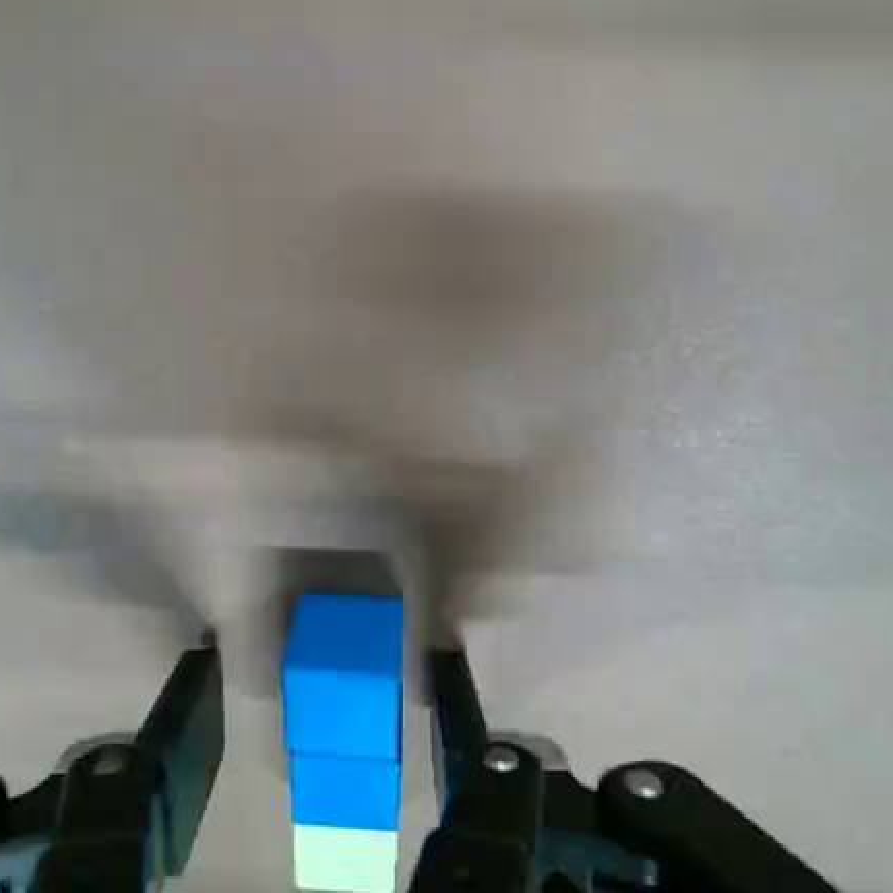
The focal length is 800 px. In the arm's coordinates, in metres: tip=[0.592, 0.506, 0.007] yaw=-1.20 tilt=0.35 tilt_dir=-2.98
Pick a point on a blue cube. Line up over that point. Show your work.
Blue cube: pixel (344, 670)
Spot straight below the gripper: (328, 680)
Error right in the picture ≈ 0.006 m
Error up in the picture ≈ 0.023 m
Picture right, in the arm's axes = (cos(yaw), sin(yaw)) = (cos(-1.20), sin(-1.20)) = (0.362, -0.932)
Picture up, in the arm's axes = (-sin(yaw), cos(yaw)) = (0.932, 0.362)
Move = error right × picture right + error up × picture up = 0.006 × (0.362, -0.932) + 0.023 × (0.932, 0.362) = (0.024, 0.003) m
Target = tip + move = (0.592, 0.506) + (0.024, 0.003) = (0.616, 0.509) m
Length of the move = √(0.024² + 0.003²) = 0.024 m
Lined up before moving (within 0.02 m)? 0.024 ≥ 0.02, so no
